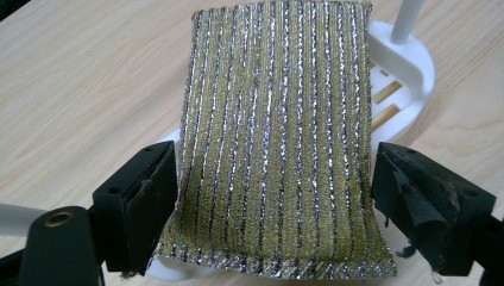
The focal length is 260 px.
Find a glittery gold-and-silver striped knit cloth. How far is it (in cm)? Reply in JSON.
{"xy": [271, 218], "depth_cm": 8.8}
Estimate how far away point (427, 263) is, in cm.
11.2
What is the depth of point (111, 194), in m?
0.062
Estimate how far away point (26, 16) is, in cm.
24.8
